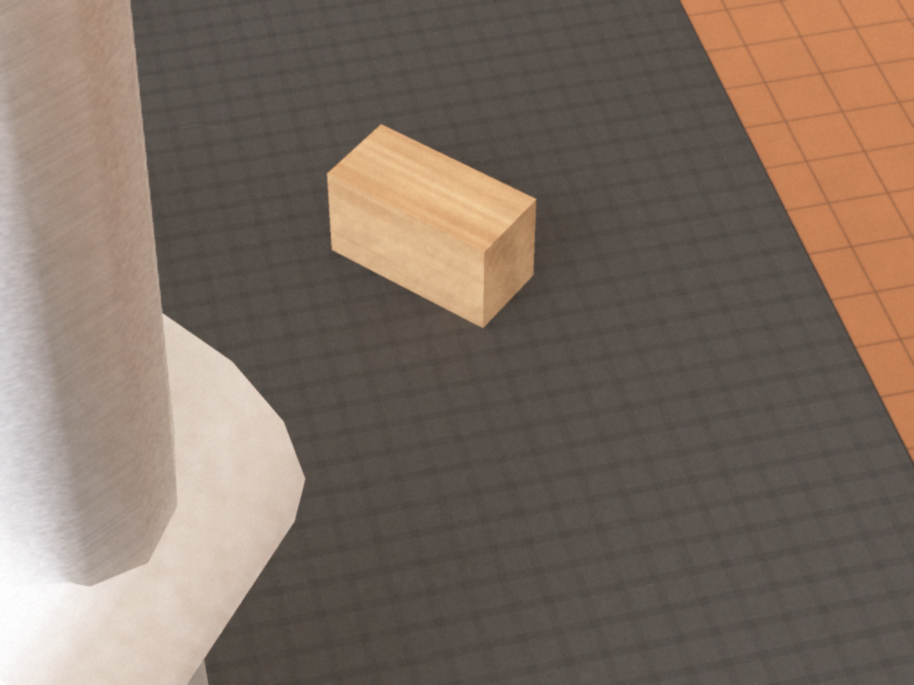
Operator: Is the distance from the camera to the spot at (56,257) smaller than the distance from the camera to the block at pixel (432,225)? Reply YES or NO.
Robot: YES
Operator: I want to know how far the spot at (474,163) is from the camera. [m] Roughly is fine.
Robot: 0.70
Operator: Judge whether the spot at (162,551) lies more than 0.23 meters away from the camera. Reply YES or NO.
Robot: YES
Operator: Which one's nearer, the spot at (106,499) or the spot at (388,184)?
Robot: spot at (106,499)
